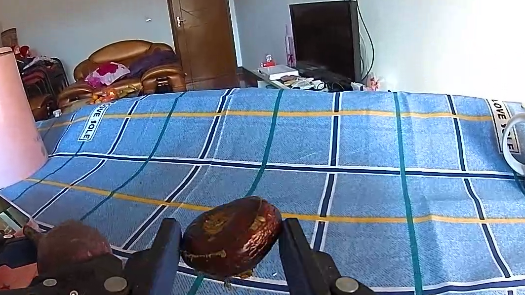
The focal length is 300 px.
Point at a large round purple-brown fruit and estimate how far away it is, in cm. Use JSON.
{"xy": [230, 236], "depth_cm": 10.9}
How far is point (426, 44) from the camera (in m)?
1.07
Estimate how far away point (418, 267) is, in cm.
17.3
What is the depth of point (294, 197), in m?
0.28
